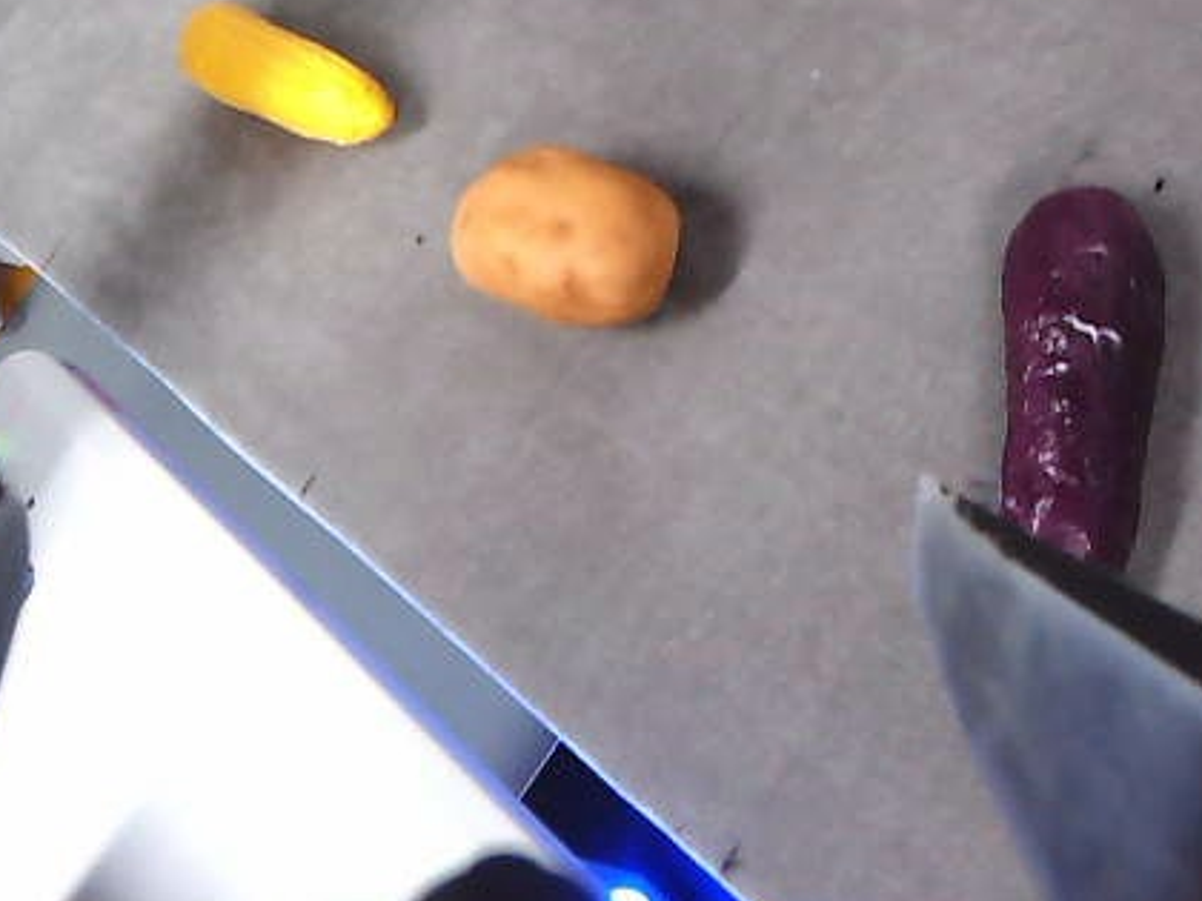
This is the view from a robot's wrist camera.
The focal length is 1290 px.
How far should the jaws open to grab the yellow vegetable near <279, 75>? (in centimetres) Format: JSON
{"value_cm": 4.1}

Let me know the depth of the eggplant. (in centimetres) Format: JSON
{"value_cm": 37.5}

